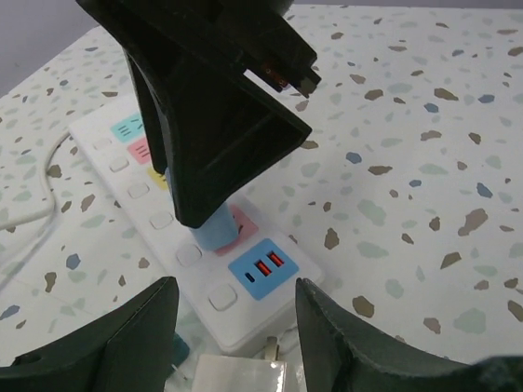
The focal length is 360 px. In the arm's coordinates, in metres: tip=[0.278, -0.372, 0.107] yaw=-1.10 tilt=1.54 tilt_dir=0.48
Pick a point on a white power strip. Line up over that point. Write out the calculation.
White power strip: at (238, 288)
Going straight down, the gripper lands at: (266, 358)
Gap right in the image ≈ -0.013 m
Gap up in the image ≈ 0.038 m
Image right, in the arm's axes = (cos(yaw), sin(yaw)) = (cos(-1.10), sin(-1.10)) = (0.454, -0.891)
Image up, in the arm's axes = (-sin(yaw), cos(yaw)) = (0.891, 0.454)
Move = gap right × image right + gap up × image up = -0.013 × (0.454, -0.891) + 0.038 × (0.891, 0.454) = (0.028, 0.029) m
New position = tip + move = (0.278, -0.372) + (0.028, 0.029) = (0.306, -0.343) m
Distance to move = √(0.028² + 0.029²) = 0.040 m
Already lined up (within 0.02 m)? 0.040 ≥ 0.02, so no
